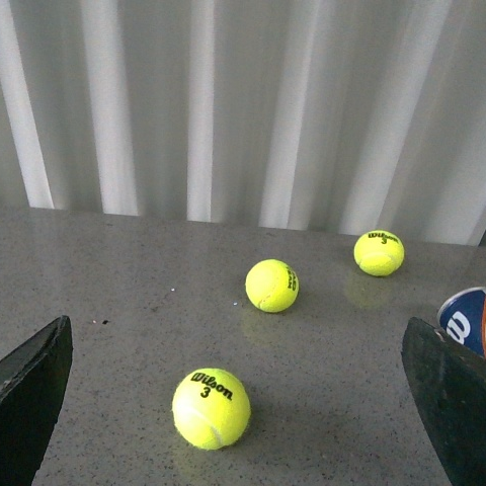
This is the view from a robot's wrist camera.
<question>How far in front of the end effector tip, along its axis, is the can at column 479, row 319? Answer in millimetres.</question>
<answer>Around 231 millimetres to go.</answer>
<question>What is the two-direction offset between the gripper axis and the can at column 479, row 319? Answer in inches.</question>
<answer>It's 10.7 inches right and 7.5 inches down in the gripper's frame.</answer>
